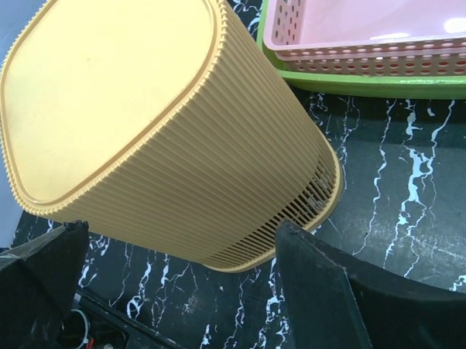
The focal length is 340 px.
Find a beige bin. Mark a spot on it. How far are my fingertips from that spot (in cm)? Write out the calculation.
Where the fingertips would meet: pixel (178, 229), depth ≈ 14.9 cm
Beige bin: pixel (167, 147), depth ≈ 20.2 cm
Forward = object depth - fingertip depth = 20.2 - 14.9 = 5.3 cm
Right of the fingertips ≈ -1.0 cm
Down from the fingertips ≈ -4.3 cm
Distance = sqrt(forward^2 + right^2 + down^2) = sqrt(5.3^2 + (-1.0)^2 + (-4.3)^2) = 6.9 cm
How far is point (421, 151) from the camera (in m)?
0.384
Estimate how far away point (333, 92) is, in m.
0.416
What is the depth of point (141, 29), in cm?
22.3
